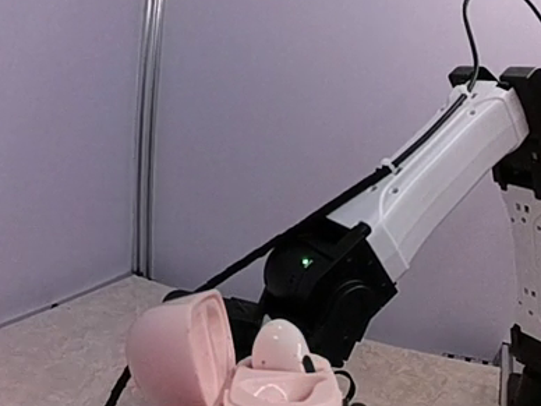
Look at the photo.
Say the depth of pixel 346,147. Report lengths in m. 0.821 m
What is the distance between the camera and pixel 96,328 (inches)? 28.7 in
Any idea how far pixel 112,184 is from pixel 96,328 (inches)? 12.2 in
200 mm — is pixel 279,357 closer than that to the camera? Yes
